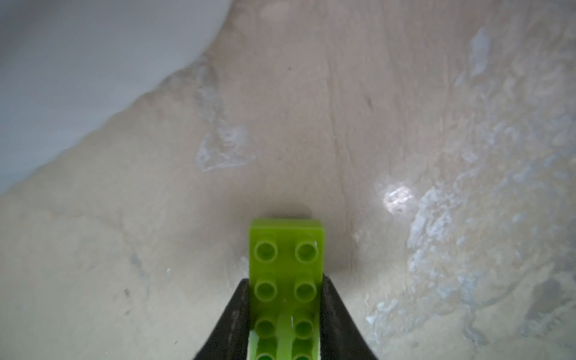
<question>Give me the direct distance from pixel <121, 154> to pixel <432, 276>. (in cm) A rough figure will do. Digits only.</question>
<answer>17</answer>
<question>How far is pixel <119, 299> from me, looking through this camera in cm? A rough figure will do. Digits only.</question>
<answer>12</answer>
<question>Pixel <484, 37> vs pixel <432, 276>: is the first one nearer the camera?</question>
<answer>Yes</answer>
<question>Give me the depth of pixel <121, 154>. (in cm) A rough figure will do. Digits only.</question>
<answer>10</answer>
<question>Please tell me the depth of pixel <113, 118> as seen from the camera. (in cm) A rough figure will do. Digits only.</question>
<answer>10</answer>
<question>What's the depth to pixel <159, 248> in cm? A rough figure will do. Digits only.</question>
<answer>11</answer>
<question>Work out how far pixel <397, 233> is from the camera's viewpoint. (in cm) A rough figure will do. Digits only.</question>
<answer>10</answer>
